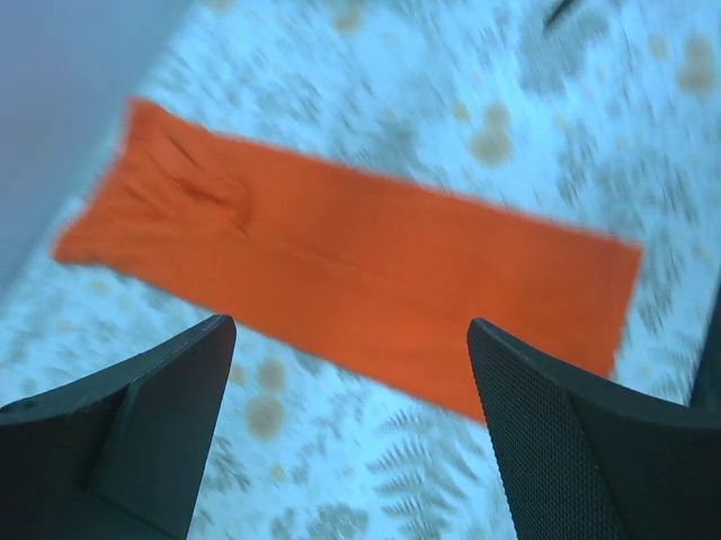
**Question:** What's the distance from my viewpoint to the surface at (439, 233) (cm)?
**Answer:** 45.0 cm

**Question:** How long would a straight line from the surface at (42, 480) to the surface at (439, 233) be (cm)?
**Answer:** 41.7 cm

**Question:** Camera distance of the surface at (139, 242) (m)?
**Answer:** 0.511 m

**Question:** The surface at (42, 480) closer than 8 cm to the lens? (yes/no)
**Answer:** yes

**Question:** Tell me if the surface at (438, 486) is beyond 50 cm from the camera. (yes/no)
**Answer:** no

